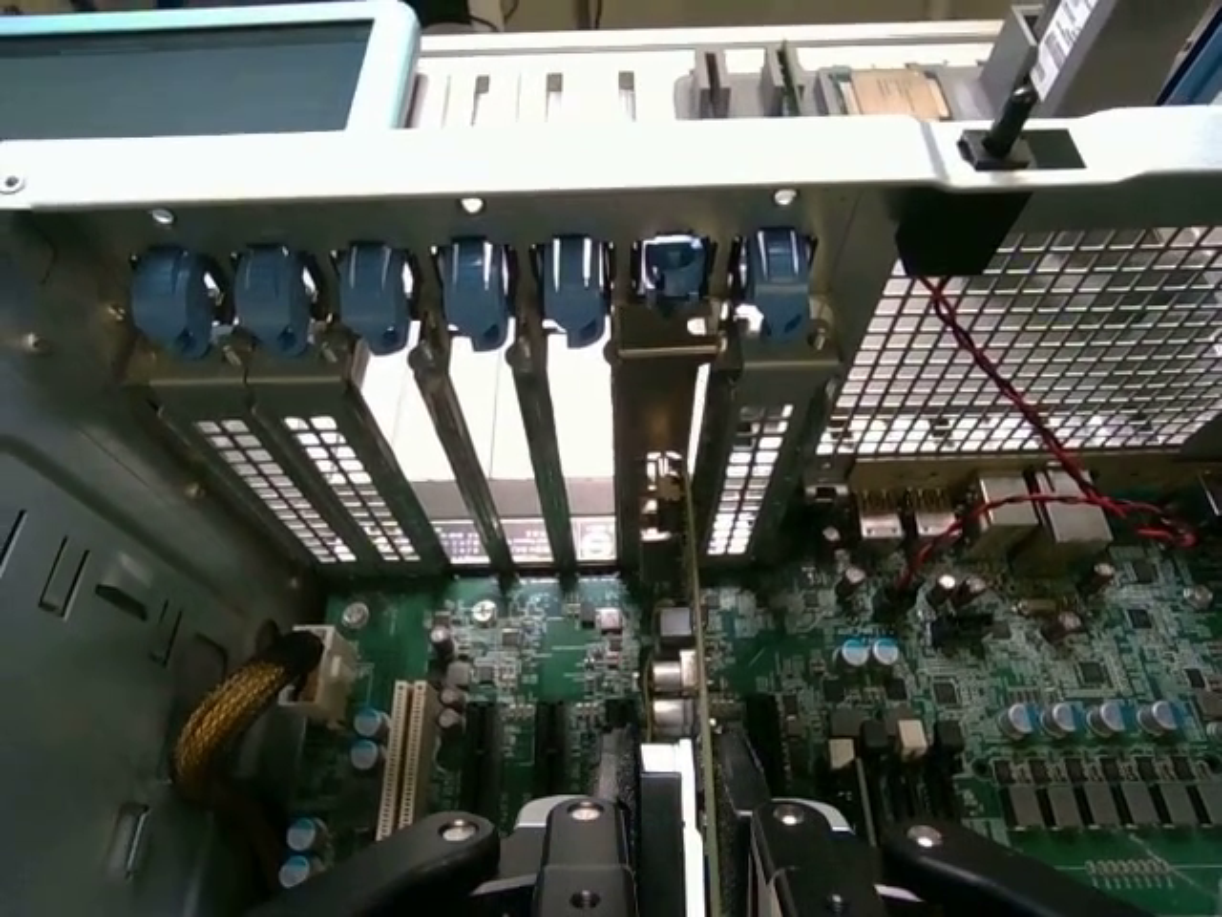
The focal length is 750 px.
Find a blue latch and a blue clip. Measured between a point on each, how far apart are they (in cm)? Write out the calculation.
Blue latch: at (575, 285), depth: about 14.6 cm
Blue clip: at (371, 268), depth: about 14.6 cm
Difference across the image: about 4.0 cm
Depth difference = 14.6 - 14.6 = 0.0 cm
Straight-line distance = sqrt(difference across the image^2 + depth difference^2) = sqrt(4.0^2 + 0.0^2) = 4.0 cm
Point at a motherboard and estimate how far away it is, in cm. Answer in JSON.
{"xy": [1058, 726], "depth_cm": 21.3}
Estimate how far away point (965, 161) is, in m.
0.123
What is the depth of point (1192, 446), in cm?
22.5
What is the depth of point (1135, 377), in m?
0.195
